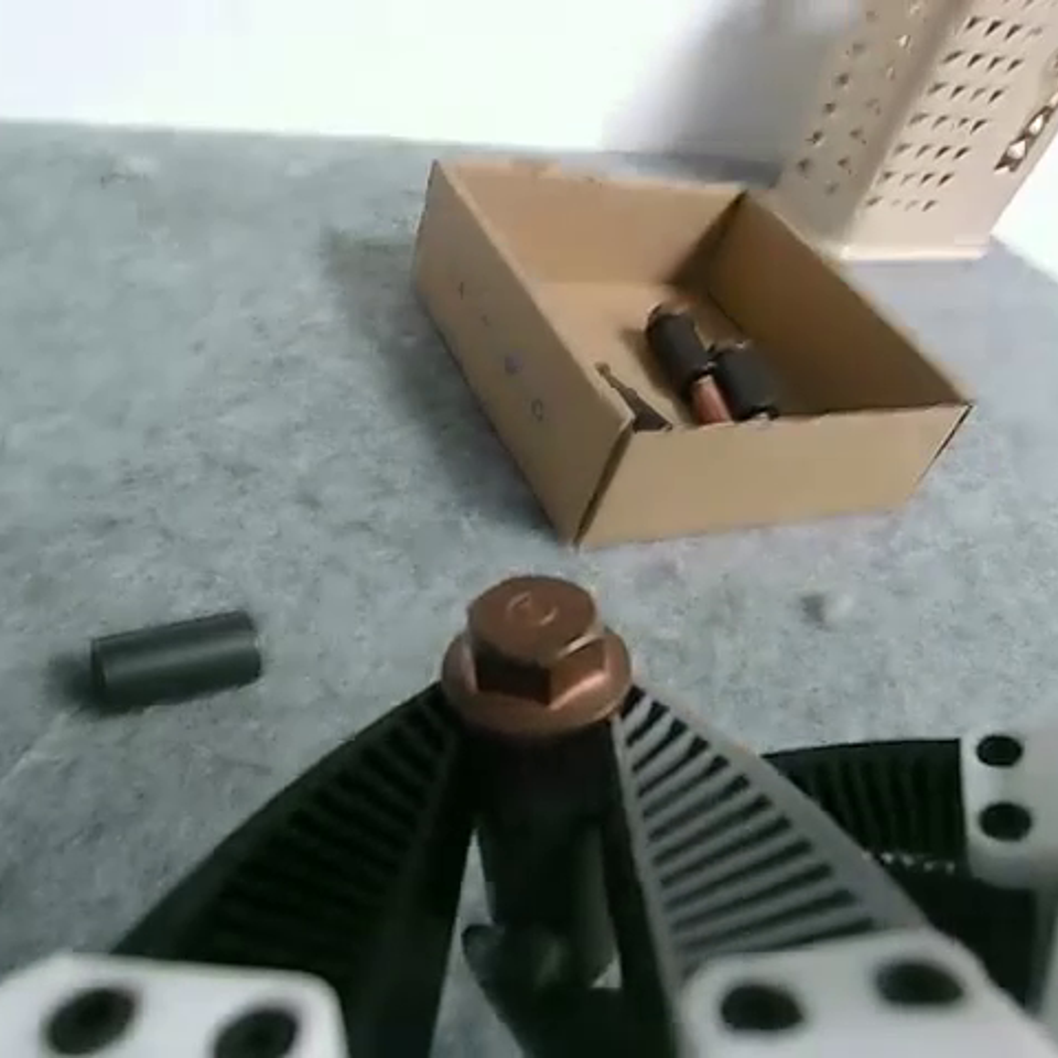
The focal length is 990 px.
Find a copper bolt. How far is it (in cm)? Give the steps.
Position in the image: (534, 671)
Opposite edges: (450, 701), (602, 625)
Size in the image = sqrt((602 - 450)^2 + (701 - 625)^2) = 170 px
Actual size: about 2.0 cm
Depth = focal length * actual size / size in the image = 990 * 2.0 / 170 = 11.6 cm
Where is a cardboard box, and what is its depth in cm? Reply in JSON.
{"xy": [545, 263], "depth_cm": 41.1}
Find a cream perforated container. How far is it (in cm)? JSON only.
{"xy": [942, 100], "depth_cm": 48.3}
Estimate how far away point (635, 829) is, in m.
0.096
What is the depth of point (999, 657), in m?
0.334
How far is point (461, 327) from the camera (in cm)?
35.5
